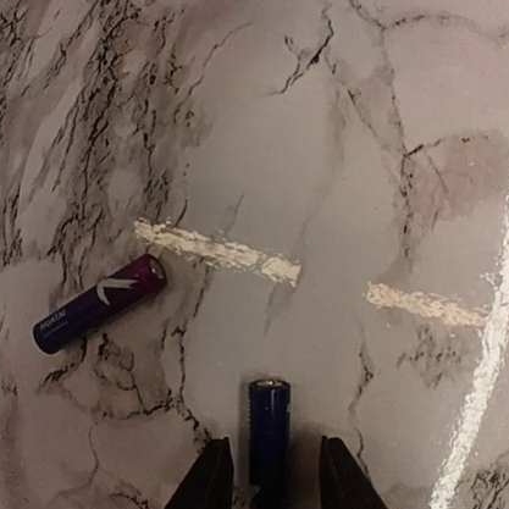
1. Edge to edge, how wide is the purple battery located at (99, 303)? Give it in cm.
approximately 1.0 cm
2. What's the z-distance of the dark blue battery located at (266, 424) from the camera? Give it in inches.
approximately 3.7 in
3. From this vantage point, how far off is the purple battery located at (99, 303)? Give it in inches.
approximately 4.0 in
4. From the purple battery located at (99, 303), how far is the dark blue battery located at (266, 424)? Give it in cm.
approximately 5.3 cm
